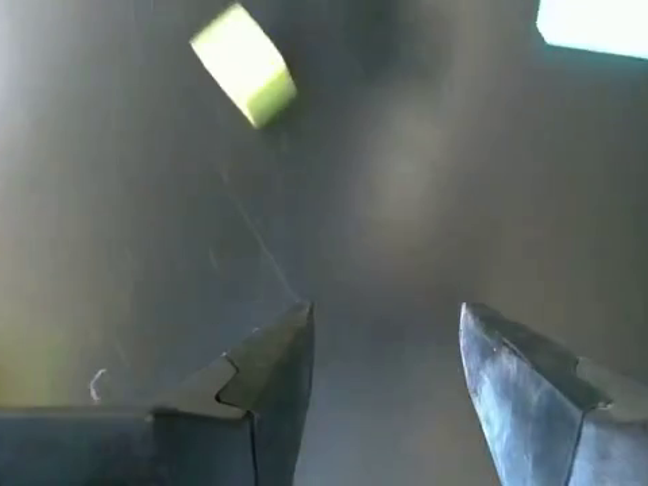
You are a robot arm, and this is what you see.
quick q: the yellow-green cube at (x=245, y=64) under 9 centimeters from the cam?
no

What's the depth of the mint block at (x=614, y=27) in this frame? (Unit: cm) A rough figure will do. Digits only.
20

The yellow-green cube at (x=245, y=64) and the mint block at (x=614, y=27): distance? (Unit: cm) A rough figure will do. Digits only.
18

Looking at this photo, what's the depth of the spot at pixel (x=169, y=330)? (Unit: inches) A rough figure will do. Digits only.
9

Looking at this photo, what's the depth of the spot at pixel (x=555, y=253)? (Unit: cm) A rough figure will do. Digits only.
21

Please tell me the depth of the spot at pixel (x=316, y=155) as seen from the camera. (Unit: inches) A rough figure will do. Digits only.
9

